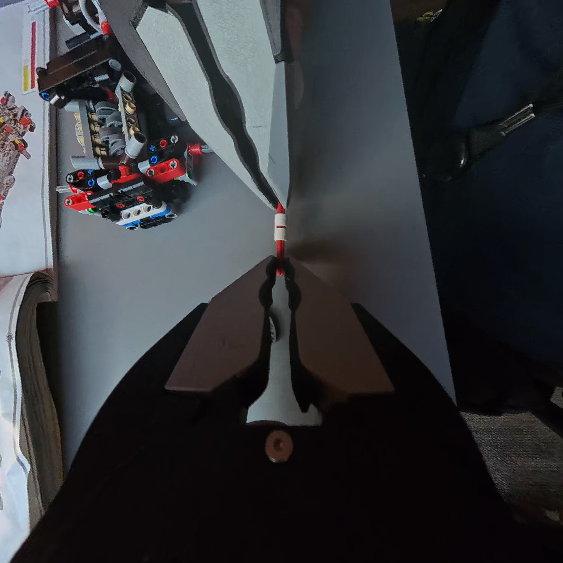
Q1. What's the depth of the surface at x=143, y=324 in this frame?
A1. about 17.4cm

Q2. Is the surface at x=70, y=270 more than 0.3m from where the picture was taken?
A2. no

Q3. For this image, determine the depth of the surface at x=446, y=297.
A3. about 21.8cm

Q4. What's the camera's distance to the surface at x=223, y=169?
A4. about 17.0cm

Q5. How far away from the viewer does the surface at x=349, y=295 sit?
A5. about 14.9cm

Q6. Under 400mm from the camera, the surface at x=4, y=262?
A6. yes

